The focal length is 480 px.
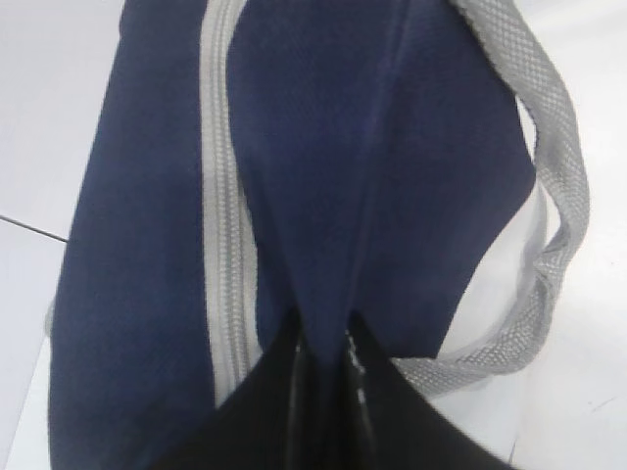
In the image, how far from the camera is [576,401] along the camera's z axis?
256 mm

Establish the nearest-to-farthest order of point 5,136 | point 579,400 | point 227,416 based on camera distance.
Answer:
point 227,416, point 579,400, point 5,136

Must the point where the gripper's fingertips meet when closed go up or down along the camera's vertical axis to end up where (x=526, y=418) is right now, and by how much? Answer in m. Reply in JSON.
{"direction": "down", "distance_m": 0.074}

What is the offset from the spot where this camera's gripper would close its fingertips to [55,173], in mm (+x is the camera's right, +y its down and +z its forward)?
(-264, -81, 372)

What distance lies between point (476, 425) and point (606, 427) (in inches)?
2.48

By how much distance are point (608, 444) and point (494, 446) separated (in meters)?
0.055

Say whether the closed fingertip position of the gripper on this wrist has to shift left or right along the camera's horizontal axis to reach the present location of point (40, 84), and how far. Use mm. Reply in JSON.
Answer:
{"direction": "left", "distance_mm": 278}

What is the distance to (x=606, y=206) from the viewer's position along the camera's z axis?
0.936ft

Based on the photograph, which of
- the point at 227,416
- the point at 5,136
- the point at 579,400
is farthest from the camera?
the point at 5,136

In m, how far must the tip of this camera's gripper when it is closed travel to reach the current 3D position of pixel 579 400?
0.203

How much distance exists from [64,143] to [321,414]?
486mm

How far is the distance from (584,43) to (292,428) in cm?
35.3

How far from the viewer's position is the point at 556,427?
25.7cm

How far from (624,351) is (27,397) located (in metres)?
0.519

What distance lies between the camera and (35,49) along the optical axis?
19.42 inches

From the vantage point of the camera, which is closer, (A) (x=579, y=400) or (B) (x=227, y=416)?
(B) (x=227, y=416)

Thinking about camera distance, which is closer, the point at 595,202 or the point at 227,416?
the point at 227,416

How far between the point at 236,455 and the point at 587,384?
0.254 m

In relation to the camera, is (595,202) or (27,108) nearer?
(595,202)

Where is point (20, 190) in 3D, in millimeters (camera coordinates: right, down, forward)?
(-290, -28, 481)

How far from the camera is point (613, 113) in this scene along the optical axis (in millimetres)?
304

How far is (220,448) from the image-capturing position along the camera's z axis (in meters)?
0.066

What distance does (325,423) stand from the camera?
0.099m

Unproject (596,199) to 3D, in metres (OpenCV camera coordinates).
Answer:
(0.168, -0.012, 0.289)

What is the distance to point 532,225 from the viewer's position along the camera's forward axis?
281mm

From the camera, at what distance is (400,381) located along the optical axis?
0.085 m

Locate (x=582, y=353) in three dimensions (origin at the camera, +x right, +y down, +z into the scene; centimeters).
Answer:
(14.6, 7.3, 26.3)
